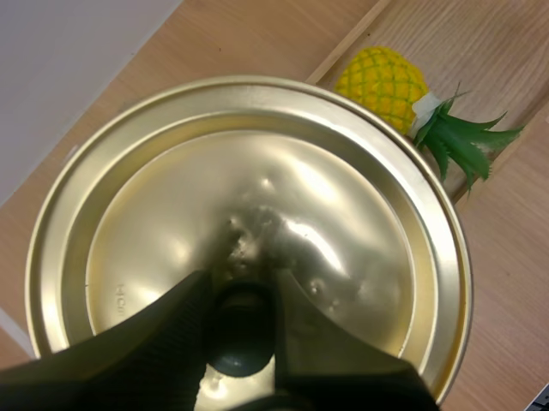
What depth does the camera see the pineapple near x=386, y=86 at? Use mm.
225 mm
What depth does the camera see the lid near x=250, y=232 at? Use mm.
136 mm
What depth does the camera see the point at x=395, y=318 at? Use mm.
139 mm
What depth does the camera see the point at x=323, y=240 at? Use mm.
136 mm
What depth does the camera see the point at x=337, y=160 at? Use mm.
135 mm
What depth does the camera see the point at x=420, y=132 at? Use mm.
233 mm
Farther one, the point at x=175, y=56 or the point at x=331, y=163?
the point at x=175, y=56
